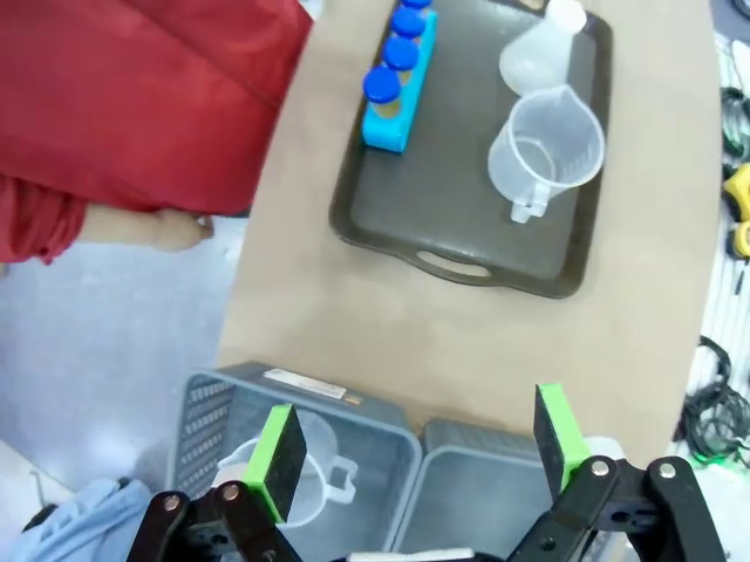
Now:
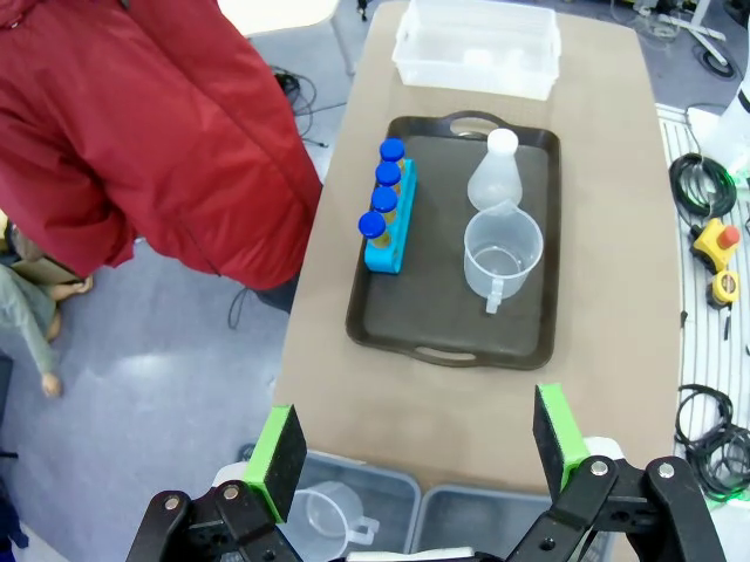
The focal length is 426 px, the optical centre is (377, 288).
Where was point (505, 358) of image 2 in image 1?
[525, 279]
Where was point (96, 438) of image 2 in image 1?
[40, 318]
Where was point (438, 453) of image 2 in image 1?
[431, 385]
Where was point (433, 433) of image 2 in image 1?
[427, 360]
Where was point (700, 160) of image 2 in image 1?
[741, 98]
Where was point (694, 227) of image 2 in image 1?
[726, 166]
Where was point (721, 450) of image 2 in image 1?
[713, 409]
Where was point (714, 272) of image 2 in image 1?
[737, 219]
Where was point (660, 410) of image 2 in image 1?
[677, 365]
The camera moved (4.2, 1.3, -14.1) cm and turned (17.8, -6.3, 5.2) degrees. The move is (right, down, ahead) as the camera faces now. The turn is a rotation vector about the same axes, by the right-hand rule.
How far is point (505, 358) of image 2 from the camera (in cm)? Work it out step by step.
Match in image 1: (525, 279)
Lens distortion: small
With the camera's turn undone = (525, 279) rotated by (-17.8, 6.3, -5.2) degrees = (592, 400)
Shift in x = 592 - 505 = 87 px
Pixels from centre = 592 - 377 = 215 px
Depth = (focal length · move right - pixels from centre · move ahead) / shift = (426 · 4.2 - 215 · (-14.1)) / 87 = (1789.2 - (-3031.5)) / 87 = 4820.7 / 87 = 55.4 cm
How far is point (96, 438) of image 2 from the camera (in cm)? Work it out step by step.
Match in image 1: (40, 318)
Lens distortion: too large to triangulate
Depth by eye ≈ 165.5 cm
